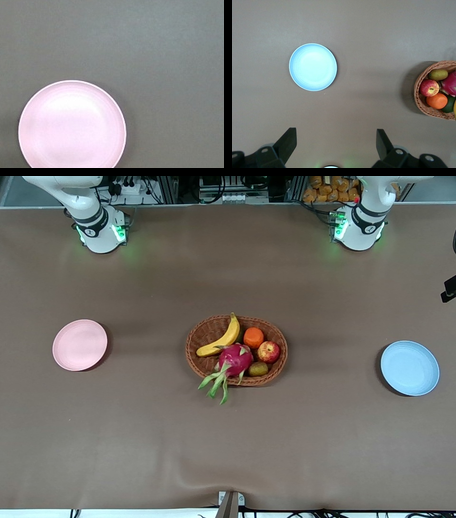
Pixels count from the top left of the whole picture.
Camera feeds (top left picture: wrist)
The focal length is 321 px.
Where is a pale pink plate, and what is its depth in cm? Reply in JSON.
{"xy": [71, 132], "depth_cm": 59.8}
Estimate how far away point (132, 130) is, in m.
0.599
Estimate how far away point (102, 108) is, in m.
0.587
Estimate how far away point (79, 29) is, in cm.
58.6
